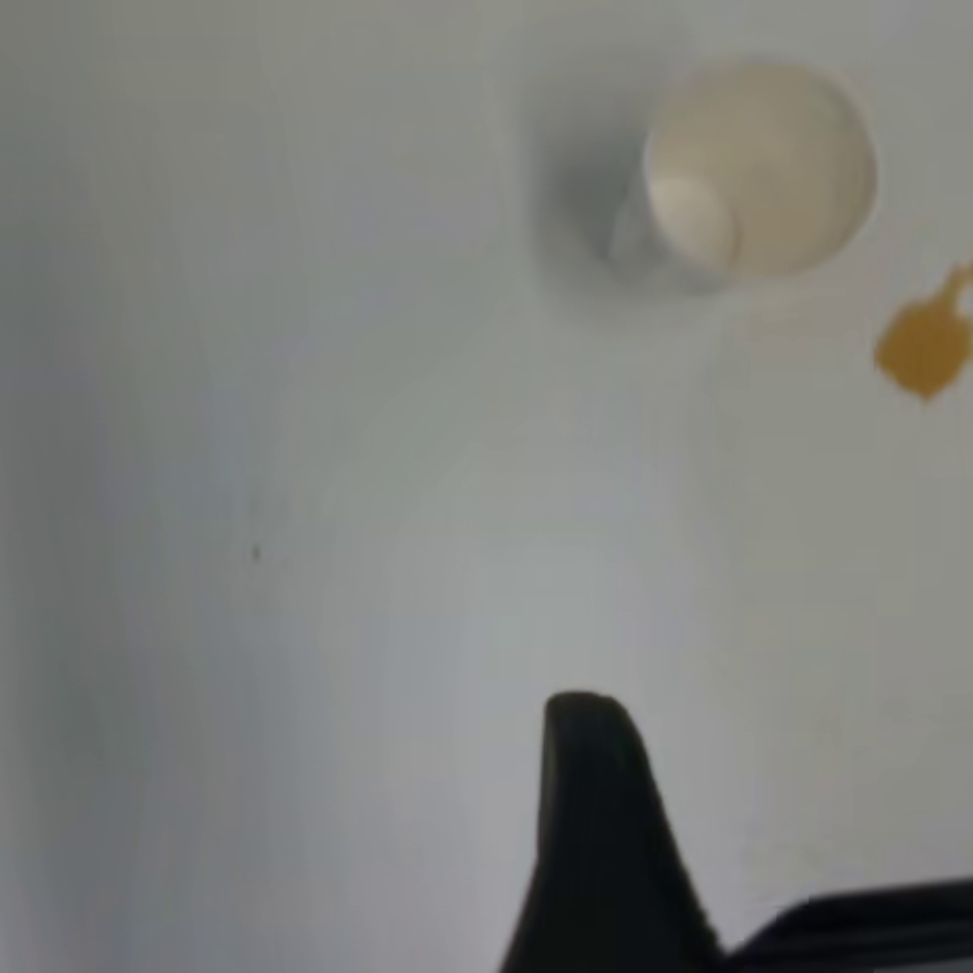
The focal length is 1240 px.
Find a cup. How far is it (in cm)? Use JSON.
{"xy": [753, 187], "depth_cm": 56.9}
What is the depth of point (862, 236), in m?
0.59
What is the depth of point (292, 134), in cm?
57.8
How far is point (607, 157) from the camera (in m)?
0.58
